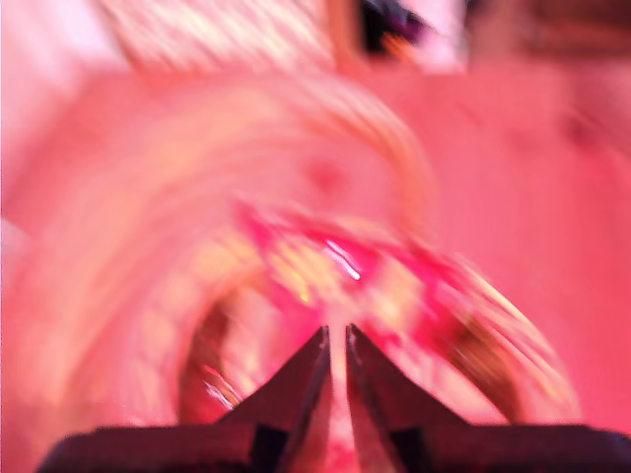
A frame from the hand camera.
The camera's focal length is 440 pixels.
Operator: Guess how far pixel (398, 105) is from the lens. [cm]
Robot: The distance between the lens and pixel (398, 105) is 44.4 cm.
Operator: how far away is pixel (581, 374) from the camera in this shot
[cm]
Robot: The estimated depth of pixel (581, 374) from the camera is 29.5 cm.
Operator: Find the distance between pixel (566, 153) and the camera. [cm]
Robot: In this image, the depth of pixel (566, 153) is roughly 38.1 cm.
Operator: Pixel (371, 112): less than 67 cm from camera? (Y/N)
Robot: Y
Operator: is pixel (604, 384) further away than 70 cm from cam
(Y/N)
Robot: N
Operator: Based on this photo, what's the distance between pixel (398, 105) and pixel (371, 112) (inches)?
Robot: Measured in 3D, the distance from pixel (398, 105) to pixel (371, 112) is 1.1 in.
